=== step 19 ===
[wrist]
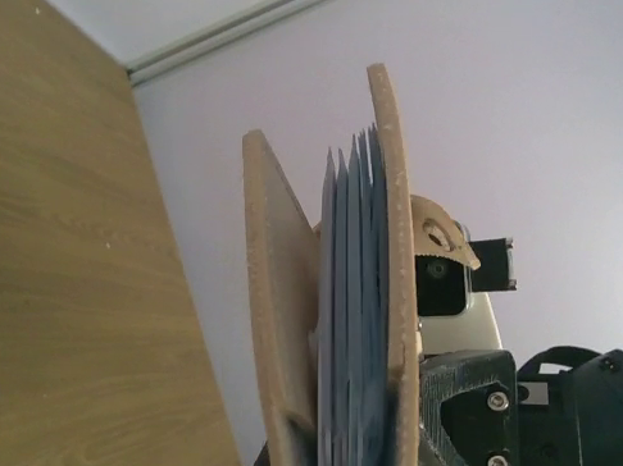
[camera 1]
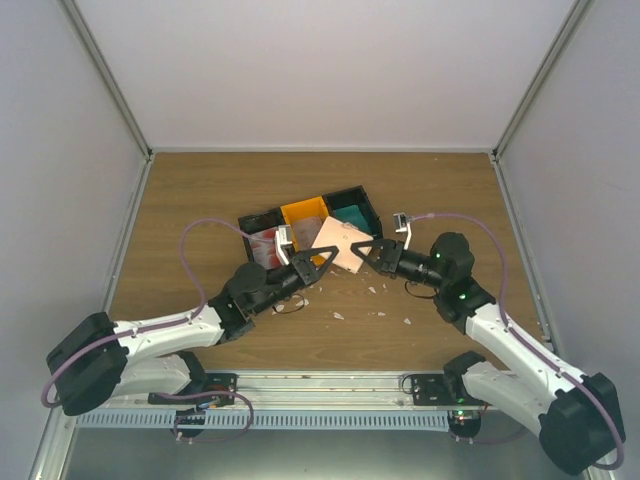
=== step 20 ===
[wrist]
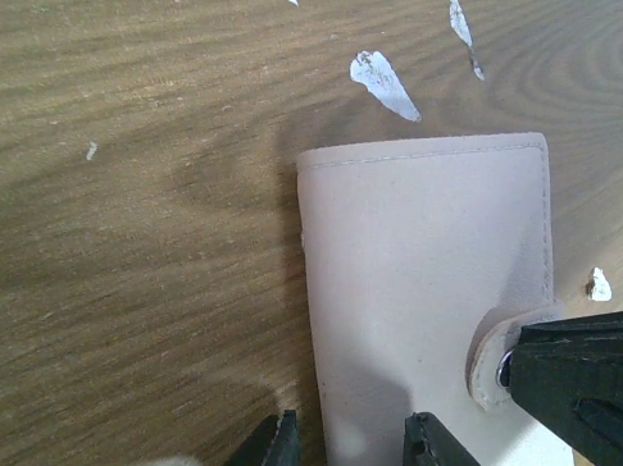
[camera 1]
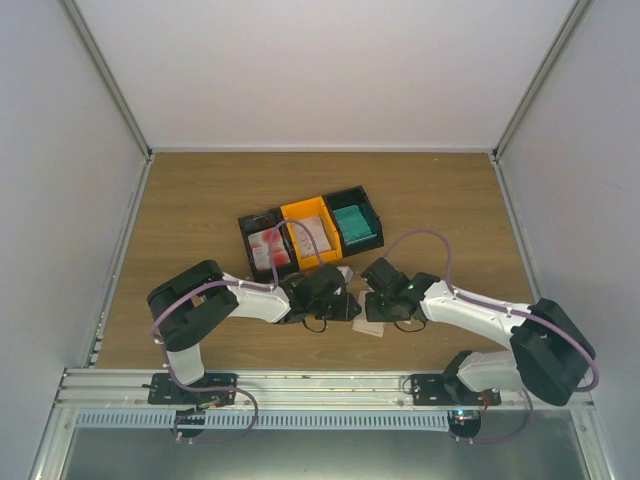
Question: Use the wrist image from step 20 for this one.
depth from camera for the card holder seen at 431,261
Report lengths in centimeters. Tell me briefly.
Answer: 9.9 cm.

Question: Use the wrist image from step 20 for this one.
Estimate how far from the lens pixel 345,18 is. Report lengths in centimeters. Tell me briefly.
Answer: Roughly 10.8 cm.

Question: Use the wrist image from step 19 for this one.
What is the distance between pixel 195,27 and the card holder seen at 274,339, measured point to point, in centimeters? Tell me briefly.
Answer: Estimated: 79.2 cm.

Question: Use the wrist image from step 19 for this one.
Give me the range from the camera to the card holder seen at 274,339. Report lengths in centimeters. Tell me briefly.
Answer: Approximately 6.8 cm.

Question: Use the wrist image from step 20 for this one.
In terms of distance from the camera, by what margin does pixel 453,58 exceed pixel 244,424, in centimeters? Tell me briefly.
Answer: Around 3.7 cm deeper.

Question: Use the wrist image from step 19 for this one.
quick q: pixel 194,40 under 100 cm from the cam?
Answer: Yes.

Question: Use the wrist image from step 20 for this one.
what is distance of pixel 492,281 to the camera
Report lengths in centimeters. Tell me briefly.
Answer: Depth: 11.0 cm.

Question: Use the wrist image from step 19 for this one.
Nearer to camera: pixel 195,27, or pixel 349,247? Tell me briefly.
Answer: Should be pixel 349,247.

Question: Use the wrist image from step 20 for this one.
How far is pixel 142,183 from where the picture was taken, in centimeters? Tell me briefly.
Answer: Around 8.3 cm.

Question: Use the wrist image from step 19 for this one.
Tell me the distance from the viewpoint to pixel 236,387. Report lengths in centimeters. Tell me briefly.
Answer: About 67.1 cm.

